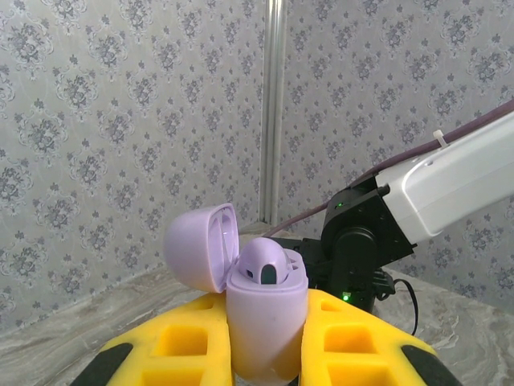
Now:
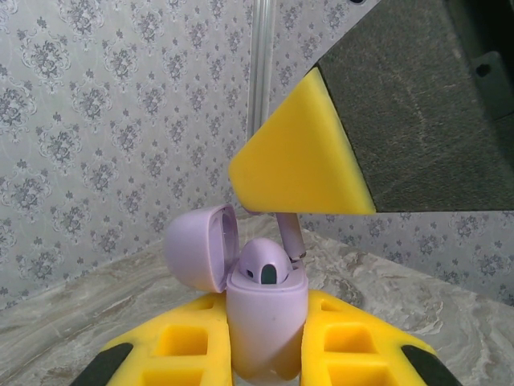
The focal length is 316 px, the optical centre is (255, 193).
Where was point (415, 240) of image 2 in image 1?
[430, 253]
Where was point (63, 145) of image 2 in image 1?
[91, 168]
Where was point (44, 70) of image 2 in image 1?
[75, 101]
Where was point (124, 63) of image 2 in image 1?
[145, 90]
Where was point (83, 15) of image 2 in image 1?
[110, 50]
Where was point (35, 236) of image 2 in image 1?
[65, 253]
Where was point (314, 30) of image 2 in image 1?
[323, 52]
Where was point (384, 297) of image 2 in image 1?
[398, 310]
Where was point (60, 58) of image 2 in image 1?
[89, 90]
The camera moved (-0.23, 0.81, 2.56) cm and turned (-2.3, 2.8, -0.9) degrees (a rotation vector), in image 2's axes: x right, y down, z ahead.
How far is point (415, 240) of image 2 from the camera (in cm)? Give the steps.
In image 1: (430, 253)
Lens distortion: small
Without the rotation = (430, 253) rotated by (2.3, -2.8, 0.9) degrees = (408, 241)
Disparity in x = 408 - 415 = -7 px, too small to triangulate
Estimated depth ~ 71.5 cm
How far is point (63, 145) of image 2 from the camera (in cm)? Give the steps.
In image 1: (91, 168)
Lens distortion: small
Without the rotation = (91, 168) rotated by (2.3, -2.8, 0.9) degrees = (71, 152)
Disparity in x = 71 - 63 = 8 px, too small to triangulate
Estimated depth ~ 50.5 cm
